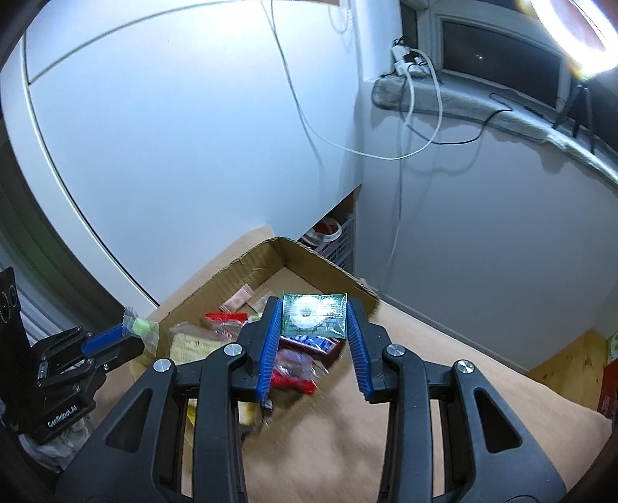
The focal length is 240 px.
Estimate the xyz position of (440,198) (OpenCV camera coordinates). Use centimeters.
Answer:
(33.7, -12.0, 54.7)

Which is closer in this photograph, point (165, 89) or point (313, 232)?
point (165, 89)

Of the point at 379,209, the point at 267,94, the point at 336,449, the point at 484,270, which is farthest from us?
the point at 379,209

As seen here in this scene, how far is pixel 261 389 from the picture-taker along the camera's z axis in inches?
2.57

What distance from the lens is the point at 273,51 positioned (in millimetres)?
290

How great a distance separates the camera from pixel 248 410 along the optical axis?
171 millimetres

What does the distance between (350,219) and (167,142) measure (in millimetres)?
635

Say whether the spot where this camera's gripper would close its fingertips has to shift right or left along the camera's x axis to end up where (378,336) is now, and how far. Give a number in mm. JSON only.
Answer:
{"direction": "right", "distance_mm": 26}

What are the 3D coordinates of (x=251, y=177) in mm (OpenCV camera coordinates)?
(-101, -115, 386)

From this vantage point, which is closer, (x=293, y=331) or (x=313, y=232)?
(x=293, y=331)

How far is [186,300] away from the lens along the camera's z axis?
247 millimetres

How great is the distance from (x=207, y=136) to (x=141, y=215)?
0.470ft

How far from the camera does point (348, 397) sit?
0.688ft

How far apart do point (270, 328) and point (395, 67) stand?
751 mm

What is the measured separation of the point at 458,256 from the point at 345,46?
628 millimetres

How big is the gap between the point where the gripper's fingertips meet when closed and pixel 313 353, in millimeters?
125

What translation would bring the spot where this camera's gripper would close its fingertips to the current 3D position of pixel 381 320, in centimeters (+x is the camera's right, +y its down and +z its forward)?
(8.4, 5.4, 13.7)

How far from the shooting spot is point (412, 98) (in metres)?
0.419

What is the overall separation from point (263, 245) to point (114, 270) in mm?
218

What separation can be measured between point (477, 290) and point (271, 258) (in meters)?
0.652

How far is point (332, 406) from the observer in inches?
8.08

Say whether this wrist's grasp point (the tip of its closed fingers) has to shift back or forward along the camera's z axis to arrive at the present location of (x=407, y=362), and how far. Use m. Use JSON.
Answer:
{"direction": "back", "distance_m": 0.060}

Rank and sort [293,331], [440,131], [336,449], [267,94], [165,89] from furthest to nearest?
1. [440,131]
2. [267,94]
3. [165,89]
4. [336,449]
5. [293,331]

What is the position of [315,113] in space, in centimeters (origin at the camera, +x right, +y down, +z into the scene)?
(1.0, -26.5, 43.1)

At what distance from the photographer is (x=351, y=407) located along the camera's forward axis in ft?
0.661

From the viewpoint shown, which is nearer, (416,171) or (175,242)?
(175,242)

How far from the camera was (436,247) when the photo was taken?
0.639 metres
